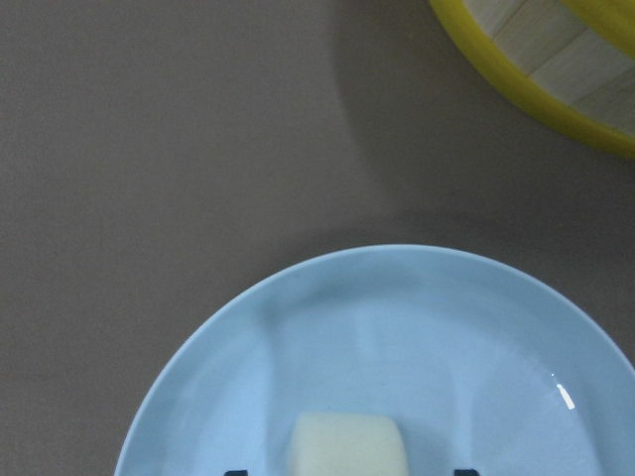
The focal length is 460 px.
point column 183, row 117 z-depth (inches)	6.7
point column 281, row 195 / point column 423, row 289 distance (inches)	2.4
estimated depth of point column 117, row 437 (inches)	6.4
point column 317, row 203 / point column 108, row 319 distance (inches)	3.4
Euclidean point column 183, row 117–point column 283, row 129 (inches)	1.5
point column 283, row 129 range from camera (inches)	6.8
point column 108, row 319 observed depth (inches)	6.5
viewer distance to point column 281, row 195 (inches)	6.7
